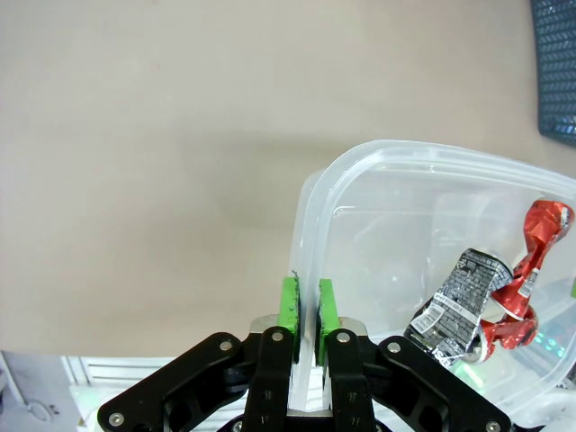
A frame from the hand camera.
What's the range from the camera to the surface at (280, 257)? Measure in centimetres. Answer in JSON. Answer: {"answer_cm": 36.6}
Who is nearer to the camera, the surface at (505, 128) or the surface at (29, 204)? Answer in JSON. Answer: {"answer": "surface at (29, 204)"}
Camera-to-surface at (547, 158) range? Measure in centimetres. Answer in JSON. Answer: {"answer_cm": 42.5}
Not the pixel distance, the real one: how far is the surface at (547, 158) from the surface at (29, 204)? Measure in centimetres. Answer in JSON. Answer: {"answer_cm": 76.1}
